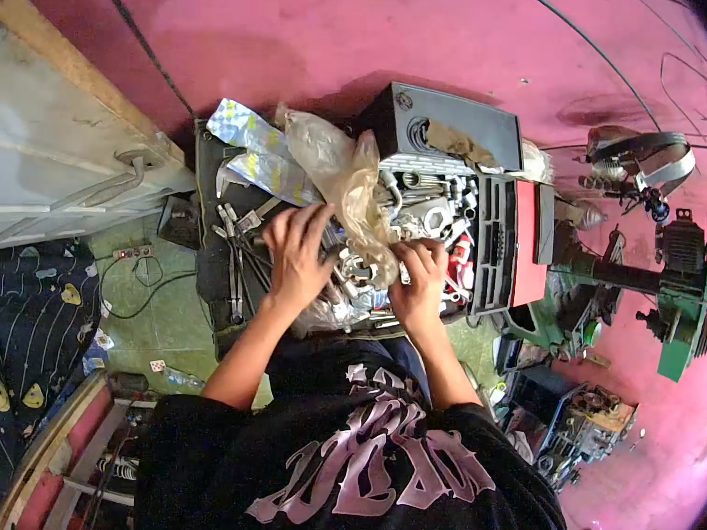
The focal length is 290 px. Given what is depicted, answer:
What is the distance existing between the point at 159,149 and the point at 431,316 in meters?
0.488

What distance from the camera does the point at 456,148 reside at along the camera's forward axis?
42.4 cm

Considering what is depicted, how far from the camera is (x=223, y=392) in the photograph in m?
0.366

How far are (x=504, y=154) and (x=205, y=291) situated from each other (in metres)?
0.660

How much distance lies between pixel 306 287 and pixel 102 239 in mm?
1297

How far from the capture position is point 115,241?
1.061 meters

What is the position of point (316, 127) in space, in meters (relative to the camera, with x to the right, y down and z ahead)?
(-0.061, -0.241, 0.465)

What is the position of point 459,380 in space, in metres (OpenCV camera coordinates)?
(0.164, 0.173, 0.394)

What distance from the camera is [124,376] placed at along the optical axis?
105.9cm

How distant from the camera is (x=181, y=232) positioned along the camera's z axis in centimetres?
90.2

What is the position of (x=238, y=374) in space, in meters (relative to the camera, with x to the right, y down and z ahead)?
(-0.162, 0.158, 0.372)

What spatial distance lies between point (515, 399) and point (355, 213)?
7.464 feet

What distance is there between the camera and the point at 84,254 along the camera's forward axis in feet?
3.044

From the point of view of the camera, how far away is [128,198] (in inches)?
27.52

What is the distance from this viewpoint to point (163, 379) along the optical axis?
44.68 inches

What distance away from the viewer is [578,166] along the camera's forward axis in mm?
1303
